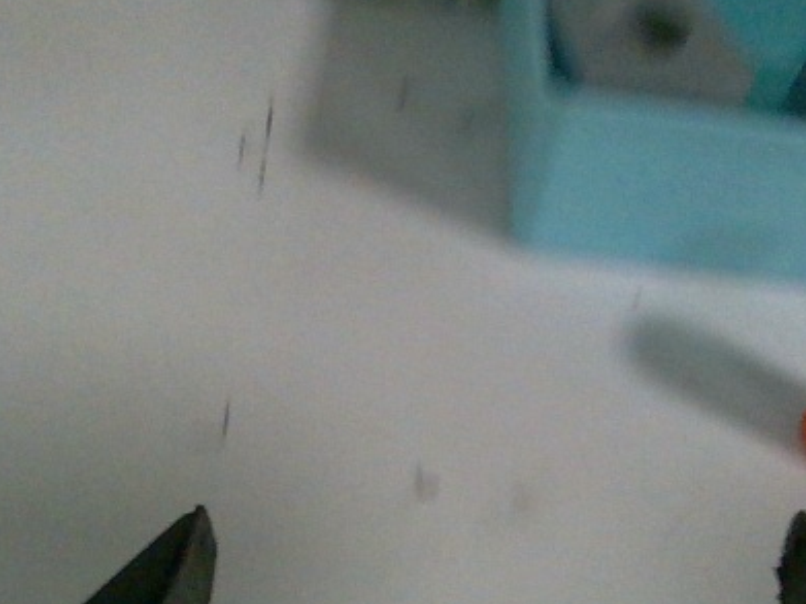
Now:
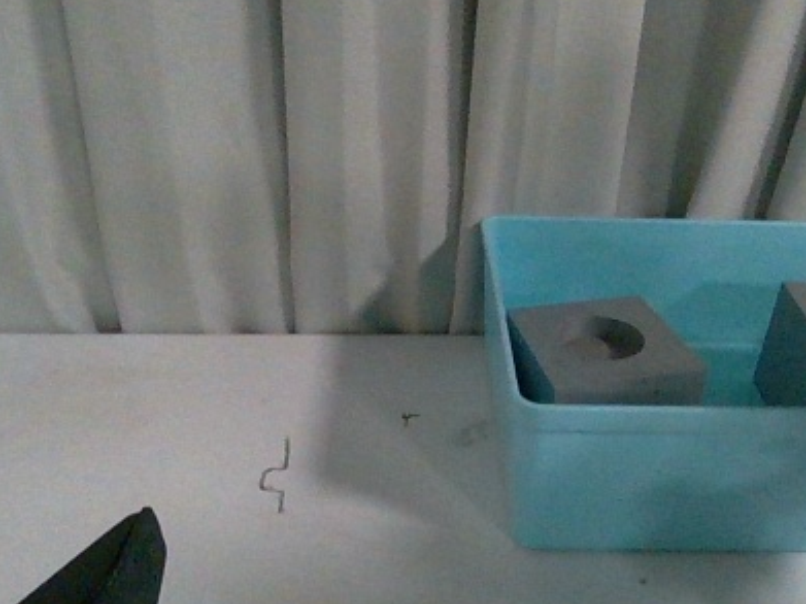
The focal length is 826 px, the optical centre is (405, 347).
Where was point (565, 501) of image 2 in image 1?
[577, 204]
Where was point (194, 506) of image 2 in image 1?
[165, 167]
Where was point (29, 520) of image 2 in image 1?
out of view
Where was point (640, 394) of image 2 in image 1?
[679, 93]
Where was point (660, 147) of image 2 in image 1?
out of view
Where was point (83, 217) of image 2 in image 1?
out of view
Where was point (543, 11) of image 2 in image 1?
out of view
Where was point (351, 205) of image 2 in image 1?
out of view
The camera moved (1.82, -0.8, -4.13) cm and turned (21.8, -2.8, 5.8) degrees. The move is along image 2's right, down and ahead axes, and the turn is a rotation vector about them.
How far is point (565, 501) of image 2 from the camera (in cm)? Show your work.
Same point in image 1: (577, 204)
Lens distortion: small
Without the rotation = (577, 204) rotated by (-21.8, 2.8, -5.8) degrees = (621, 503)
Shift in x = 621 - 565 = 56 px
Pixels from centre = 621 - 405 = 216 px
Depth = (focal length · move right - pixels from centre · move ahead) / shift = (826 · 1.82 - 216 · (-4.13)) / 56 = (1503.32 - (-892.08)) / 56 = 2395.4 / 56 = 42.8 cm
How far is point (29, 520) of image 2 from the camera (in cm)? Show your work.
Same point in image 1: out of view, so can't triangulate
Estimated depth ≈ 47.3 cm
